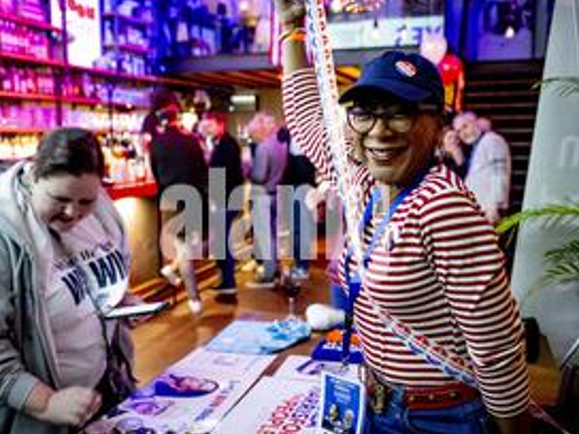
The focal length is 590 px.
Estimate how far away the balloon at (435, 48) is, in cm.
695.5
